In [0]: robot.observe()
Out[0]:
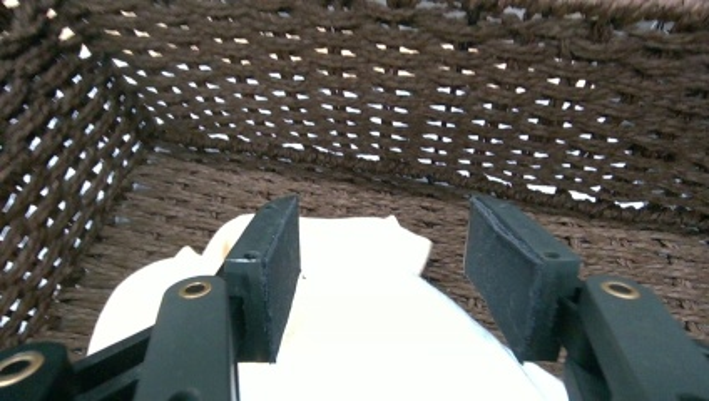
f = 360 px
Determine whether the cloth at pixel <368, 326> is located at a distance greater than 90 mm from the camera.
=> Yes.
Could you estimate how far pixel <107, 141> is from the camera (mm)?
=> 199
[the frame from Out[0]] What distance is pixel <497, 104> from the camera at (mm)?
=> 169
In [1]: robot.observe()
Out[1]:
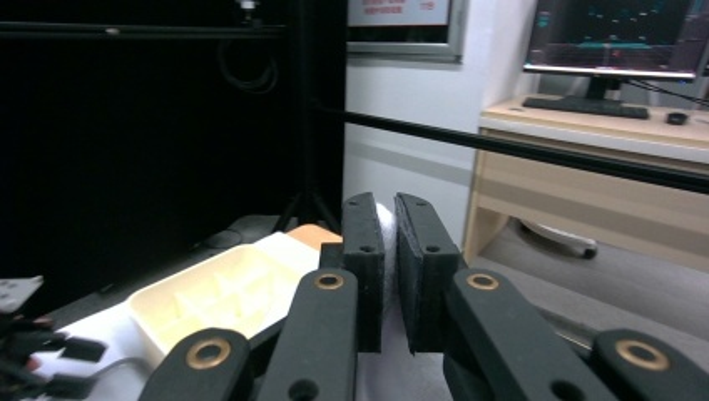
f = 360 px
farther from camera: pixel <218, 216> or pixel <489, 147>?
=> pixel <218, 216>
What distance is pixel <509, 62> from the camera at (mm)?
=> 1509
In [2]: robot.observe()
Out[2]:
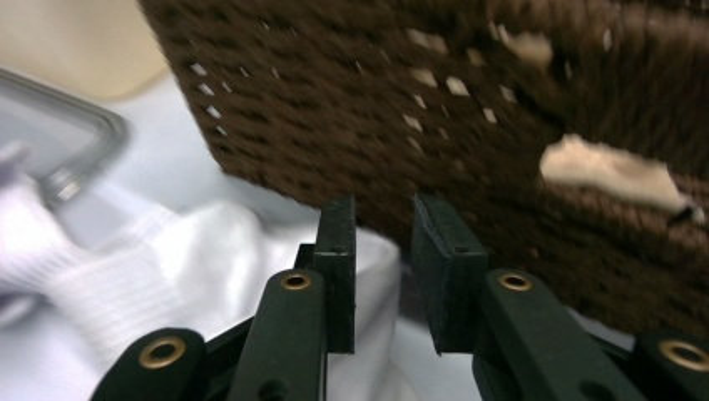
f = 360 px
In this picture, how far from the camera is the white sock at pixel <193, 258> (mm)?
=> 145
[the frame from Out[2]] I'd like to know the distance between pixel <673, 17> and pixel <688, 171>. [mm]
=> 36
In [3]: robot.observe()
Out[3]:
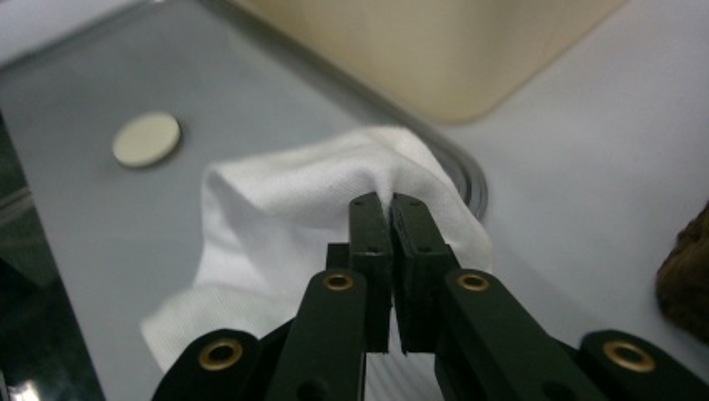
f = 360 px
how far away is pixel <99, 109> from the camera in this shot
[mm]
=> 217
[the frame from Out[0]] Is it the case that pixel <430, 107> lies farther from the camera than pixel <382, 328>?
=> Yes.
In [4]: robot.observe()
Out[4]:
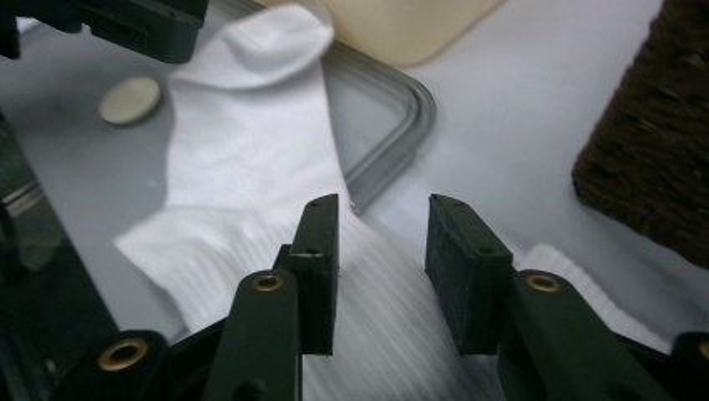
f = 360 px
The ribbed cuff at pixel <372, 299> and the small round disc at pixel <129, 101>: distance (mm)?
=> 185
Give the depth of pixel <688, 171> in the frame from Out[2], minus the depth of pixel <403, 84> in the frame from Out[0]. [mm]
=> -90
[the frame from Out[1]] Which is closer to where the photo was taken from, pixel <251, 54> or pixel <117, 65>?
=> pixel <117, 65>
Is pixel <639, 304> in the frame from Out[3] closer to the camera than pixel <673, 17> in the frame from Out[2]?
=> No.
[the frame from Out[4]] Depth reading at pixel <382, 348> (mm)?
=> 104
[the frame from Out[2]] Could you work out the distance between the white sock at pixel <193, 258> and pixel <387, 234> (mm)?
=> 83
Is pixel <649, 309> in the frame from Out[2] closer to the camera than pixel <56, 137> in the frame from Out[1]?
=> Yes.
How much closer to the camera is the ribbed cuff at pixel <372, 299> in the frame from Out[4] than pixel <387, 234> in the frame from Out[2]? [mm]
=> 56
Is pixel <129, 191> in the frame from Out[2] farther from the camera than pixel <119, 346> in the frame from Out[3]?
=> Yes.
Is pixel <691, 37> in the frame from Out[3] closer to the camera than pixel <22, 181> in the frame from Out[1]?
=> Yes.
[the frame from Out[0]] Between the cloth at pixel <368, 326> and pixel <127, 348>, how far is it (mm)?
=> 105
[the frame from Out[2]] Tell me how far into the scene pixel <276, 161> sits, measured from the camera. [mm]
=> 168
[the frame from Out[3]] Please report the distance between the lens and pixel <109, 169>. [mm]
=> 187
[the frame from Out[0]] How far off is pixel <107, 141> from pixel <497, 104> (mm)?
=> 205
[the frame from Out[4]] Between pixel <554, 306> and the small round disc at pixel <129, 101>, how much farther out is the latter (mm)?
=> 143
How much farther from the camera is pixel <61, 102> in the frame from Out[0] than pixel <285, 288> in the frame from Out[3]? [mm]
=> 43
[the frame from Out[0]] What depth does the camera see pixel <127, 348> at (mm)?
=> 63
